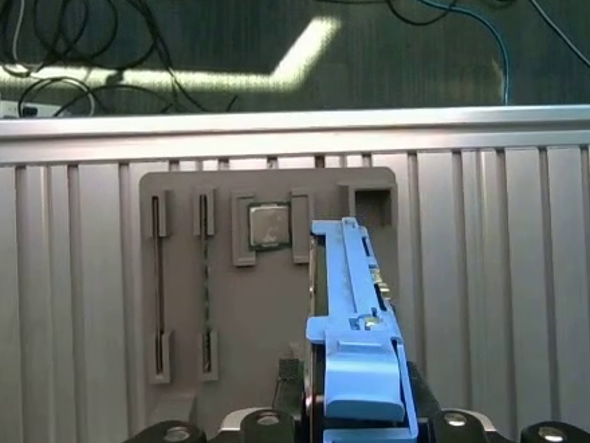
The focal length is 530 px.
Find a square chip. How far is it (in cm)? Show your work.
Position in the image: (270, 226)
Edges: (268, 204), (268, 249)
Span in the image = 249 - 204 = 45 px
True span ≈ 3.5 cm
Depth = focal length × true span / span in the image = 530 × 3.5 / 45 = 41.2 cm
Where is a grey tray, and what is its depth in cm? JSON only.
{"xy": [255, 344], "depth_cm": 42.6}
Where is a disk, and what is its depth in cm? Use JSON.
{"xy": [350, 304], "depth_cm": 16.0}
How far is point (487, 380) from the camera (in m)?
0.457
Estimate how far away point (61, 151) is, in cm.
42.3
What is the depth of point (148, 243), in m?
0.416
